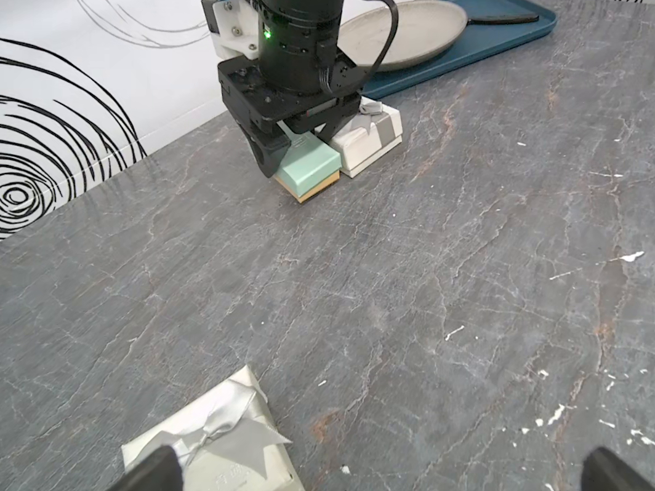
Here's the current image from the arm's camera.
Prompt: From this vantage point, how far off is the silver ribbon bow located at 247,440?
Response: 22.3 cm

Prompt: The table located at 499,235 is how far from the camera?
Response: 30.9 cm

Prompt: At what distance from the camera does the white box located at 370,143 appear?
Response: 40.5 cm

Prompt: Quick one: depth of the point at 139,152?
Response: 59.9 cm

